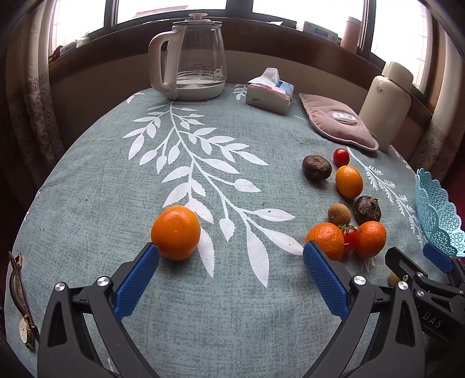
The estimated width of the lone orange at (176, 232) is 1.4in.
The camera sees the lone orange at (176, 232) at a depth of 4.6in.
